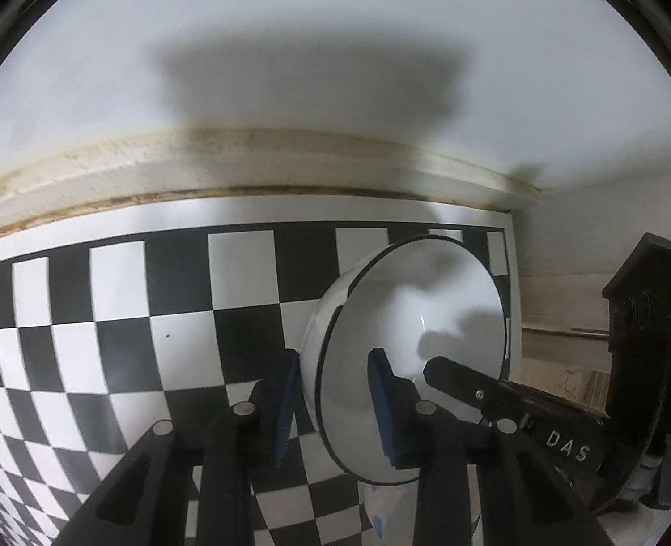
[request] Range to the white bowl at (x=420, y=320)?
[reply] About 168 millimeters.
[request] which one is more distant pixel (x=353, y=92) or the black-and-white checkered mat at (x=107, y=320)
[reply] The black-and-white checkered mat at (x=107, y=320).
[request] Let me know the depth of pixel (x=299, y=507).
[reply] About 151 millimeters.
[request] Where along the depth axis is pixel (x=392, y=419), counting from the camera?
[reply] About 76 millimeters.
